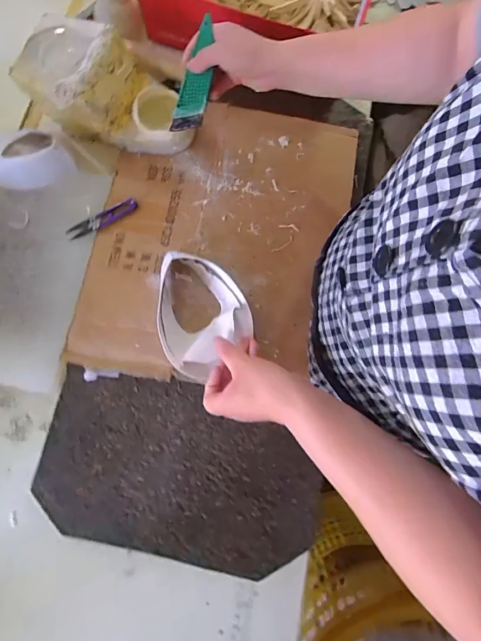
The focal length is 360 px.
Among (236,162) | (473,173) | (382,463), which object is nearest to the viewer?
(473,173)

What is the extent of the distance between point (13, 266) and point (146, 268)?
0.183 metres

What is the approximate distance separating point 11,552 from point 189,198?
19.56 inches

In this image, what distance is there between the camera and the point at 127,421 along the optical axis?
0.497m

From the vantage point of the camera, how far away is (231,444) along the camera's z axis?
496 millimetres

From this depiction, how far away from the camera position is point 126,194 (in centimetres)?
48.9

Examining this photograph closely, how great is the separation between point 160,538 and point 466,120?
52.8 cm

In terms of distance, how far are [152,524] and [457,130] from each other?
51.4cm

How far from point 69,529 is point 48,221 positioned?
14.79 inches

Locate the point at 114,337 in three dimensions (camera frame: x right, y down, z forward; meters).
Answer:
(-0.162, 0.013, 0.489)

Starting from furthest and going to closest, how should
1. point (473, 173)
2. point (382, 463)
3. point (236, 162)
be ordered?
point (236, 162) > point (382, 463) > point (473, 173)

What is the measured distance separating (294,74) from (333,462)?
0.393 m

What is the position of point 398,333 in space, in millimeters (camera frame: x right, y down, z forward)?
(106, 5, 245)

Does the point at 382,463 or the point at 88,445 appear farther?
the point at 88,445

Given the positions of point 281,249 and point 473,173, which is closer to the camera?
point 473,173

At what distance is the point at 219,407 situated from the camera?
0.421 metres

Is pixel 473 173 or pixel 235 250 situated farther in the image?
pixel 235 250

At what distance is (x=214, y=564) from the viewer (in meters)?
0.486

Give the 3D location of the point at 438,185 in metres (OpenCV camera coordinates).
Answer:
(0.131, -0.091, 0.220)

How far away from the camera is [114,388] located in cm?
49.8

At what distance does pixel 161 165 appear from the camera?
19.24 inches

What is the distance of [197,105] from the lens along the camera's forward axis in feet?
1.347

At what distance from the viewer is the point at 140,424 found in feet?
1.630
